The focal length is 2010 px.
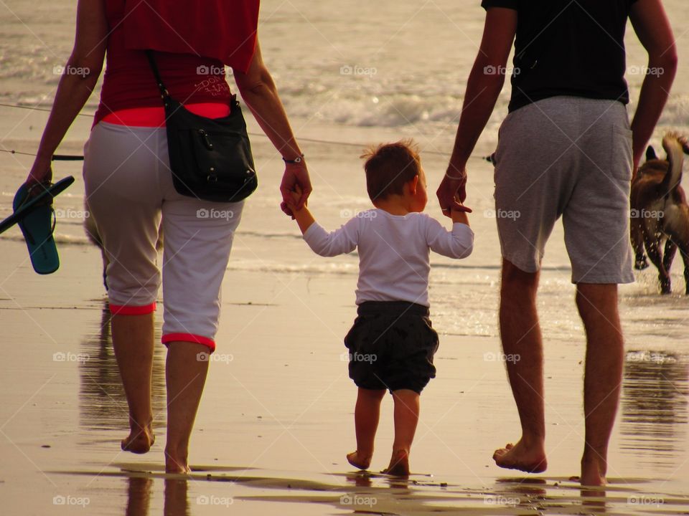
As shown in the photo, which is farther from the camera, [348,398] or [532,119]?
[348,398]

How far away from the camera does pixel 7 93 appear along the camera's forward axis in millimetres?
46469

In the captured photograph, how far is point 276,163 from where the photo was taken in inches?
1337

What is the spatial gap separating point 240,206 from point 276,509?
54.0 inches

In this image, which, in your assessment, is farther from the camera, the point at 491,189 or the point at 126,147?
the point at 491,189

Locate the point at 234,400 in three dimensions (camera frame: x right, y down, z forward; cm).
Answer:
(-44, 57, 804)

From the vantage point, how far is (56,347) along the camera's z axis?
32.9ft

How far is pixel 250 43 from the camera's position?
5848mm

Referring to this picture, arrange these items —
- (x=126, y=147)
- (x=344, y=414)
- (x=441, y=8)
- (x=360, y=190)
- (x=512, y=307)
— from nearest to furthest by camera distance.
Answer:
(x=126, y=147)
(x=512, y=307)
(x=344, y=414)
(x=360, y=190)
(x=441, y=8)

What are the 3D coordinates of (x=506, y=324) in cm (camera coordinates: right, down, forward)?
(53, 22, 661)

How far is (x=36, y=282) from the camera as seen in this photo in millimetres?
14461

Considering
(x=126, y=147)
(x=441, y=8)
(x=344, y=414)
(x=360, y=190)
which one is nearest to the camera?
(x=126, y=147)

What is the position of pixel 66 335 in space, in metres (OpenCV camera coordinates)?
(-1.49, 0.42, 10.77)

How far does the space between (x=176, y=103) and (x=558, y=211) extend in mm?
1444

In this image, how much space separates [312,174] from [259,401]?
81.9 feet

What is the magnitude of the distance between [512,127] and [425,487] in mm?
1330

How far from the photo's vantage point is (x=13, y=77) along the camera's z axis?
1949 inches

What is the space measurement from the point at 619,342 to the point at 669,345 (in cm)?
576

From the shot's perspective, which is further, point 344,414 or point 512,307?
point 344,414

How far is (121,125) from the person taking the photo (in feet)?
18.0

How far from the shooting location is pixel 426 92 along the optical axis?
4697 cm

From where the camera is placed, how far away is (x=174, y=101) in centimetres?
551

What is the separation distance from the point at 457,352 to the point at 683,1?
46.8 metres
